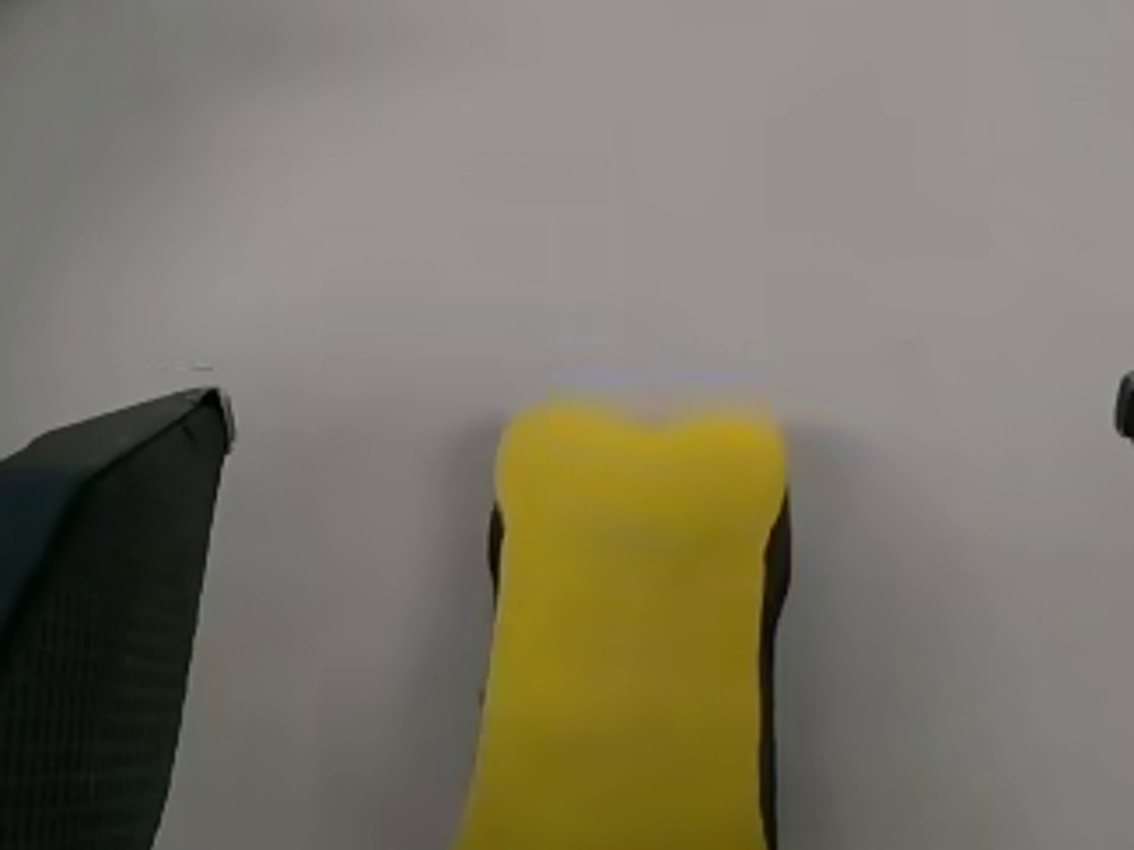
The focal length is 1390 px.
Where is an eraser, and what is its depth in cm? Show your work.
Pixel: (624, 718)
Opposite edges: (480, 729), (770, 742)
Apparent size = √((770 - 480)² + (742 - 729)²) = 290 px
True size ≈ 3.1 cm
Depth = focal length × true size / apparent size = 1390 × 3.1 / 290 = 14.9 cm
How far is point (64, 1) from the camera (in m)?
0.228
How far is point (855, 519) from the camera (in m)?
0.172
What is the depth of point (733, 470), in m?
0.160
